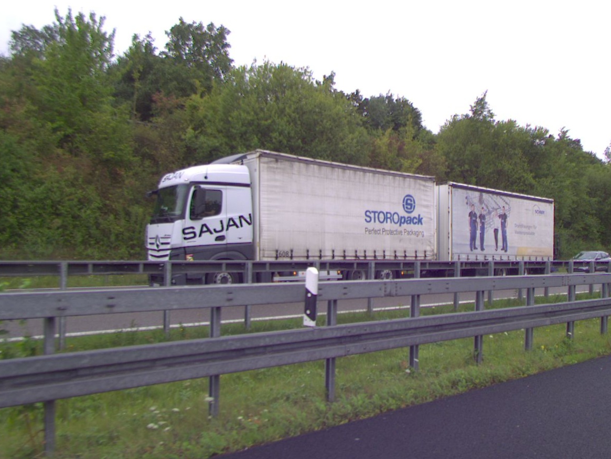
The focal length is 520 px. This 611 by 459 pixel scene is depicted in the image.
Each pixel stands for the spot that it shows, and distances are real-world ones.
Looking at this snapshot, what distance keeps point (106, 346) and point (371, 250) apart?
11.5 meters

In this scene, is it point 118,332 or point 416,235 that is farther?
point 416,235

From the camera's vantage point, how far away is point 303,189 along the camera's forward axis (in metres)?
16.1

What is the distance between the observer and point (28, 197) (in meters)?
24.7

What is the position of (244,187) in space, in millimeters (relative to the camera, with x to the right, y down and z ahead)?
(-1662, -1136, 15038)

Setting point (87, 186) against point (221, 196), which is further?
point (87, 186)

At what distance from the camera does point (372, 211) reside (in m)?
17.7

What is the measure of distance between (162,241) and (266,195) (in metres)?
3.20

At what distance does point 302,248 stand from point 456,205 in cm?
759

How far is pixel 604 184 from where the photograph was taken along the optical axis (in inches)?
2229

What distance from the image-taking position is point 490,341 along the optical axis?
961 cm

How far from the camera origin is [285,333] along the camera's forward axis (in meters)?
8.50

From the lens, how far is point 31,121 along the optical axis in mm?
27054

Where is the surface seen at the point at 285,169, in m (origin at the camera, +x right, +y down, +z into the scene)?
(-0.55, -1.71, 15.79)

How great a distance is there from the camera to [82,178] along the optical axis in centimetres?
2752

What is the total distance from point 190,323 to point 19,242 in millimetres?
19594

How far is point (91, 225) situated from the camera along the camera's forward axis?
87.3 ft

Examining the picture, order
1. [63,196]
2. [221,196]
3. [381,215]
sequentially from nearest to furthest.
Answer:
[221,196]
[381,215]
[63,196]

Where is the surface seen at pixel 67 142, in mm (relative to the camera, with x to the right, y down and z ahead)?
(-13606, -4795, 32145)

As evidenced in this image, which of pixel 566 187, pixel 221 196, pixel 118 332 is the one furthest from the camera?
pixel 566 187

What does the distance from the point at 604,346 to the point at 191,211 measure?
34.5 ft

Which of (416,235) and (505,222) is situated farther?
(505,222)

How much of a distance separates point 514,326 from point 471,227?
47.9 feet
